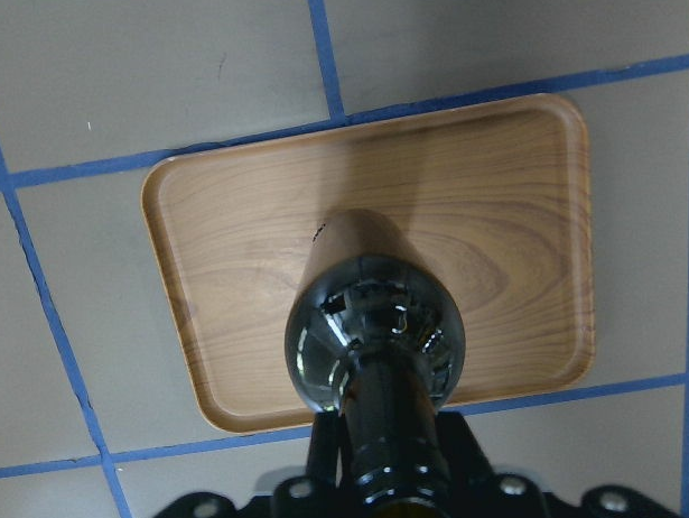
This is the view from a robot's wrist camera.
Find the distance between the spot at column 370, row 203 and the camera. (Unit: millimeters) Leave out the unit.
373
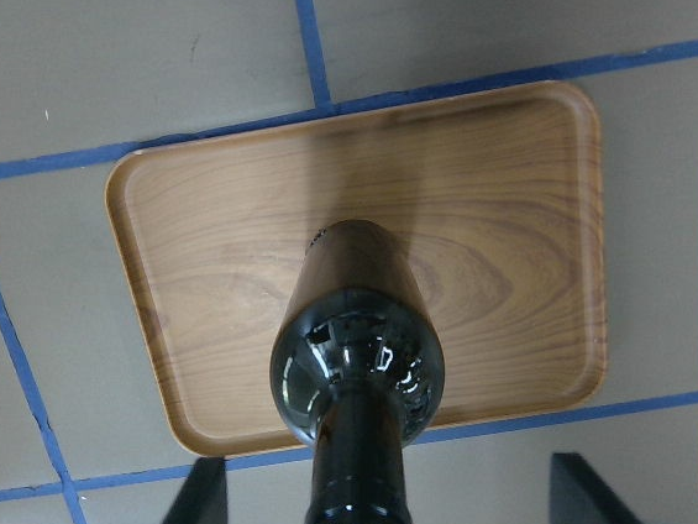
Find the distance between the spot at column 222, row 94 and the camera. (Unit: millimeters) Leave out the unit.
352
